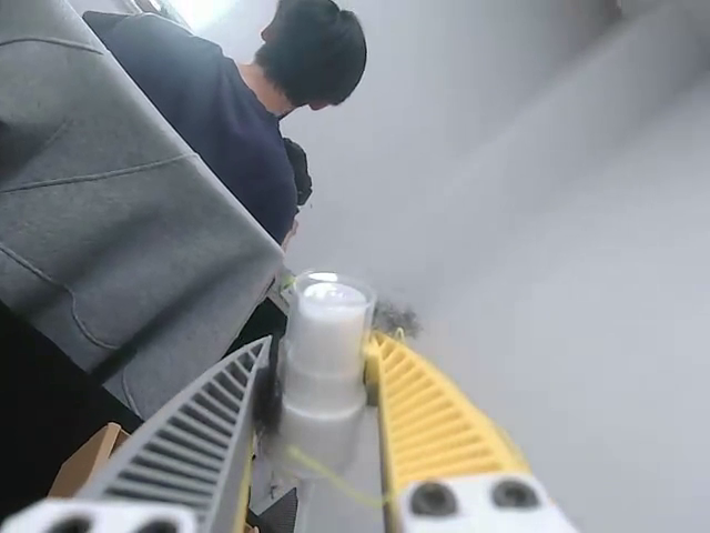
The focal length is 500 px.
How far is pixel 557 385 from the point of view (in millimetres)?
1122

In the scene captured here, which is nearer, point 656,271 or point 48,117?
point 48,117

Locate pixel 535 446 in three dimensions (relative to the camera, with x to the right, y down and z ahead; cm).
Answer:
(39.7, 38.5, 104.4)

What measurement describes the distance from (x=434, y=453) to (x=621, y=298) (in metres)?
1.276

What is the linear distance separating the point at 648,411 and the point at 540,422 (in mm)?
208

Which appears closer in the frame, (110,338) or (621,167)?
(110,338)

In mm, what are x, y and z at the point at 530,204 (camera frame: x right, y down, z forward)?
(651, -191, 1747)

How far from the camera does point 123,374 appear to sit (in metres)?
0.631

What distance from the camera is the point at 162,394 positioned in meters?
0.622

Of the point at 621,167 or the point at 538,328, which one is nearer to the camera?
the point at 538,328

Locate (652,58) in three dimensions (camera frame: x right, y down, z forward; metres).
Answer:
(1.112, -0.723, 1.806)

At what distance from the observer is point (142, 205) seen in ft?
1.801

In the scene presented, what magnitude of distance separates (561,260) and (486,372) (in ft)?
1.316

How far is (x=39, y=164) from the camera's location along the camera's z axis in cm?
51.6

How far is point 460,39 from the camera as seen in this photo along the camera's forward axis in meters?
1.877

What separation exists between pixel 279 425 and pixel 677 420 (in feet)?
3.371

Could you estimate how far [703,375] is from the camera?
3.054 ft

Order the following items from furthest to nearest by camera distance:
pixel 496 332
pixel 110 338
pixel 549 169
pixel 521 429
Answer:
pixel 549 169 > pixel 496 332 > pixel 521 429 > pixel 110 338

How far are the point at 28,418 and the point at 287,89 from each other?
2.237ft

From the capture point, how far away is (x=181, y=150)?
0.577 metres

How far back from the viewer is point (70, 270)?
55.2 cm

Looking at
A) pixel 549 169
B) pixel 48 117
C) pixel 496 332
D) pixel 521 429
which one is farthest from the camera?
pixel 549 169

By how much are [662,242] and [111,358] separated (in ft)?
4.073
